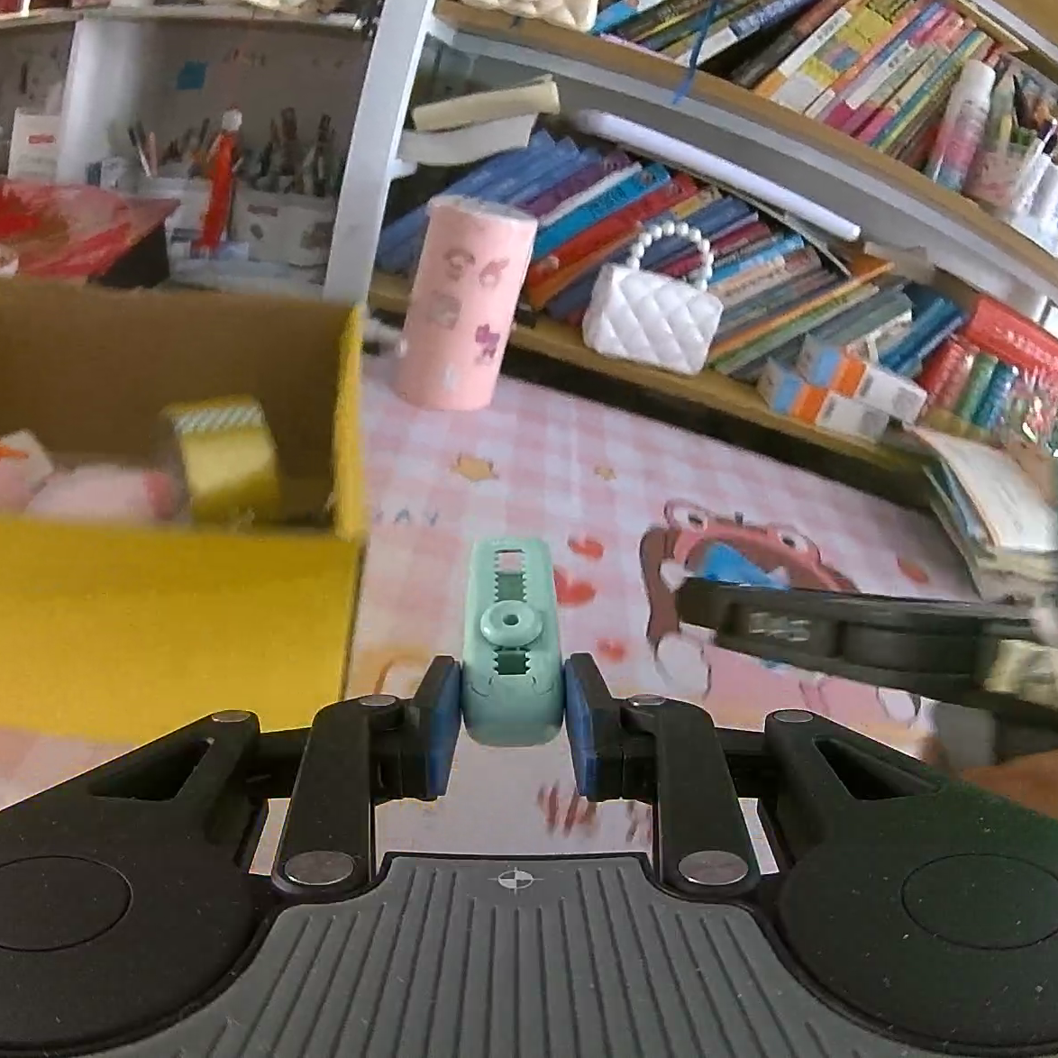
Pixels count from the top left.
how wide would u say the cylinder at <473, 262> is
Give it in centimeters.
8.0 cm
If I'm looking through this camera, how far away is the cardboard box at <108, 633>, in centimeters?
19.0 cm
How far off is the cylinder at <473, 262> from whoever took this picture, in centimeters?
47.2 cm
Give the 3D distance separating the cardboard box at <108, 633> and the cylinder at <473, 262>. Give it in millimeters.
373 mm
